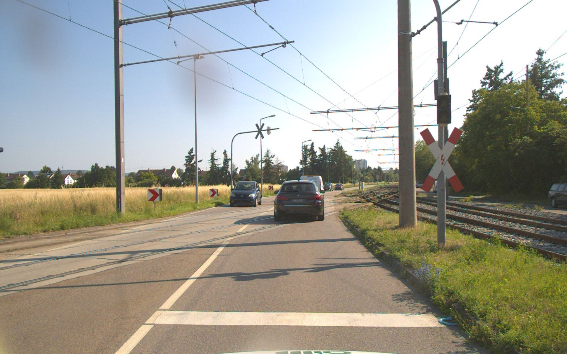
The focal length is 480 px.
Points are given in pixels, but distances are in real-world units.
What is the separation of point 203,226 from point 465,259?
9991 millimetres

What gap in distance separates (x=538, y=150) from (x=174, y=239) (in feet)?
120

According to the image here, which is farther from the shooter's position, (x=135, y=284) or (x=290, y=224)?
(x=290, y=224)

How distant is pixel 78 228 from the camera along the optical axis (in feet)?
50.7

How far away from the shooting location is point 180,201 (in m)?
27.6

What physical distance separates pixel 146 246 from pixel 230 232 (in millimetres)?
3223

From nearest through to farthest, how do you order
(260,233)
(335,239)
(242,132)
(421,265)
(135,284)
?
(135,284) < (421,265) < (335,239) < (260,233) < (242,132)

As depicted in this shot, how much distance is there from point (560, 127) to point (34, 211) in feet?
133

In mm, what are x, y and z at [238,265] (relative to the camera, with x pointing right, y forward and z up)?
(-860, 8264, -1519)

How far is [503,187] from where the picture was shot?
44.5 m

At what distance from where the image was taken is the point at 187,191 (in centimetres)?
3205

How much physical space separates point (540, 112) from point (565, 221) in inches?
1181

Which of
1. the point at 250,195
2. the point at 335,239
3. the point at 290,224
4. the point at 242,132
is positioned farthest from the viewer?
the point at 242,132

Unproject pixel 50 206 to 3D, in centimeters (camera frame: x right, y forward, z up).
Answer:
(-821, 1651, -107)

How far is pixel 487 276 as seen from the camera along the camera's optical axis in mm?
6015

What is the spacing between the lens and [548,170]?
43311 mm

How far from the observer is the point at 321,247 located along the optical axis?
1047 cm

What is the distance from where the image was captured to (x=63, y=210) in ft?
56.5

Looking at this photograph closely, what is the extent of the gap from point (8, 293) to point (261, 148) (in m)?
48.1

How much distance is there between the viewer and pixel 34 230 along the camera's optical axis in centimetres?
1407

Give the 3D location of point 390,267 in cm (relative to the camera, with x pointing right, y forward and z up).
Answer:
(177, 820, -153)

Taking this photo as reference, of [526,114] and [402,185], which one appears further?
[526,114]

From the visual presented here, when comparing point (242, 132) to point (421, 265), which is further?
point (242, 132)
